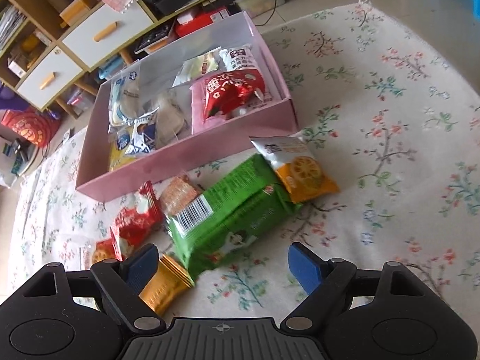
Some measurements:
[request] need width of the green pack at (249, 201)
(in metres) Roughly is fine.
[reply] 0.05 m
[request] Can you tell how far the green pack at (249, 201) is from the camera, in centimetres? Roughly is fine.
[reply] 18 cm
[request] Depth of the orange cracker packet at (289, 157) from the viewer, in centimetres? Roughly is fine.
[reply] 19 cm
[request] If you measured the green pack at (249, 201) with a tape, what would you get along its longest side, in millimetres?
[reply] 94 mm
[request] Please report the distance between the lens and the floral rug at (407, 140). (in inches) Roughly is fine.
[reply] 7 in
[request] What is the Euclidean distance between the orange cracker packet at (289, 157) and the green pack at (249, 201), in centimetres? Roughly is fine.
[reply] 5 cm
